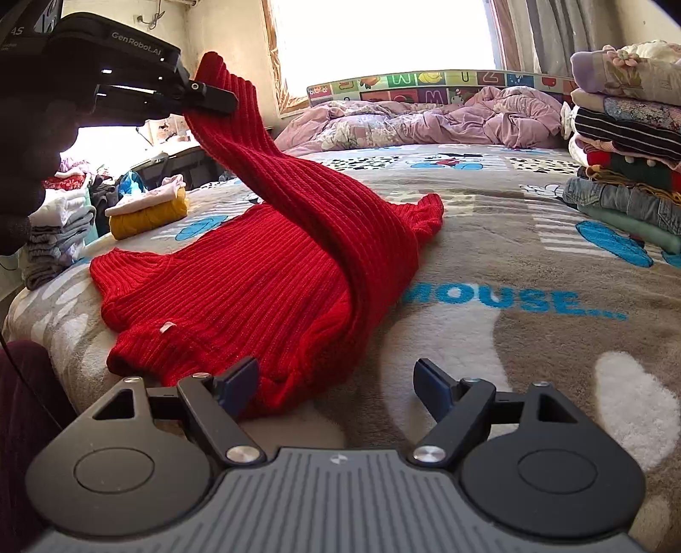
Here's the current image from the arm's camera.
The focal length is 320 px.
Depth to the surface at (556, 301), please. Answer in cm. Estimated at 19.2 cm.
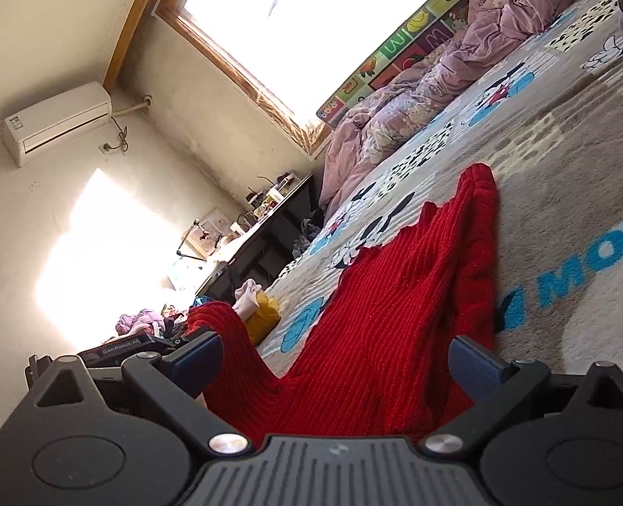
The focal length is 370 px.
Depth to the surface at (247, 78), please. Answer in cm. Estimated at 206.7 cm.
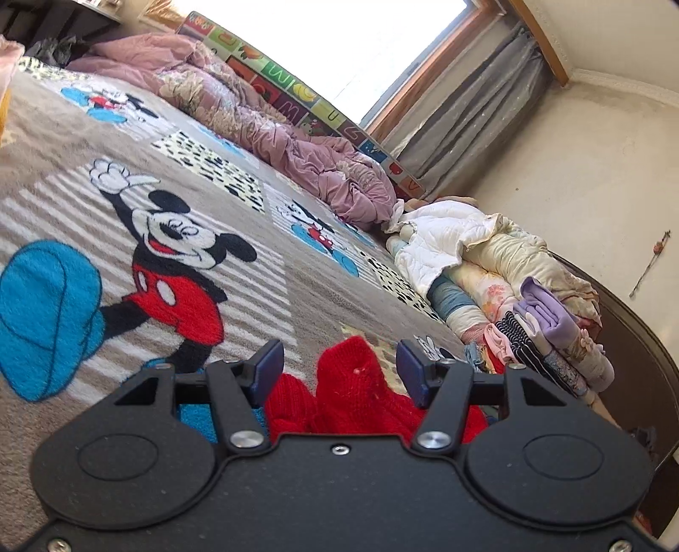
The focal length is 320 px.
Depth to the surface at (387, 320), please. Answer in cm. Estimated at 56.3 cm.
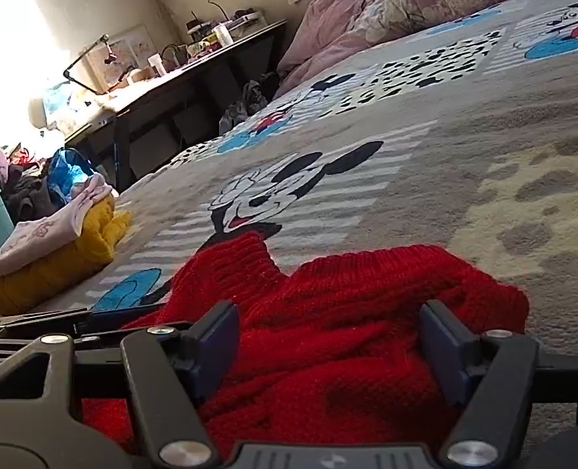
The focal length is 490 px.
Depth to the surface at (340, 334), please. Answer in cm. Estimated at 15.7 cm.
